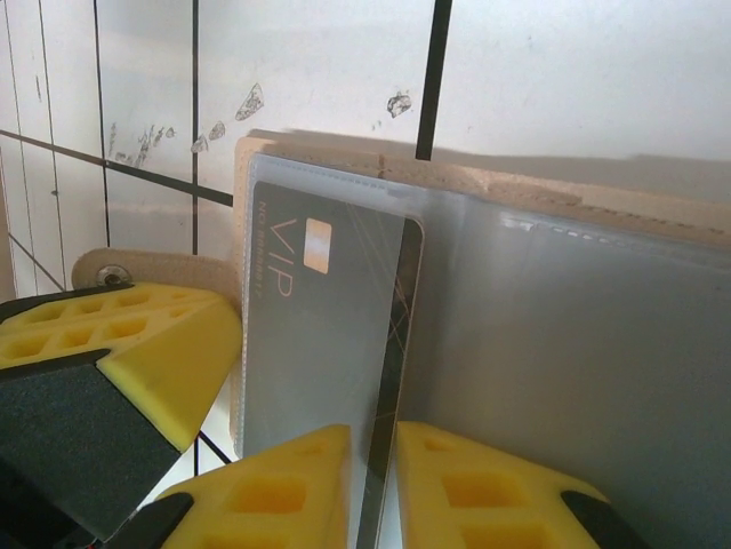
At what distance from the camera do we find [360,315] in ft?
0.314

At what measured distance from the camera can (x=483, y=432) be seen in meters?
0.080

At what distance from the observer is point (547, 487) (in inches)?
2.50

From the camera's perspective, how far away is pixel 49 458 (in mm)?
108

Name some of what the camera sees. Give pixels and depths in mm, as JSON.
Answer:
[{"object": "credit card", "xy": [331, 332], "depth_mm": 103}]

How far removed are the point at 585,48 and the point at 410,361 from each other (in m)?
0.061

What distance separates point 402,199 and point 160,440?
0.090 m

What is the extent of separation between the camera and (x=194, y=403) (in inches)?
4.81

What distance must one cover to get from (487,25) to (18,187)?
1.487ft

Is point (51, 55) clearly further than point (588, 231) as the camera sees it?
Yes

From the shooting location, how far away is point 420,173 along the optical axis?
9.0cm

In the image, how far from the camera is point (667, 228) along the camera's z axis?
0.063m

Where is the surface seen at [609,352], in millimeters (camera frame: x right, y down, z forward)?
(35, 11, 64)

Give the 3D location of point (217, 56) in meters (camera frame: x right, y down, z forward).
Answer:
(-0.046, -0.069, 0.140)

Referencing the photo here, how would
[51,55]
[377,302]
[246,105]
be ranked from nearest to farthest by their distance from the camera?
[377,302], [246,105], [51,55]

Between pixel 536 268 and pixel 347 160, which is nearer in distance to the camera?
pixel 536 268

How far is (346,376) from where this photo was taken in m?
0.101

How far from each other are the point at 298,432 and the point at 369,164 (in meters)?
0.070
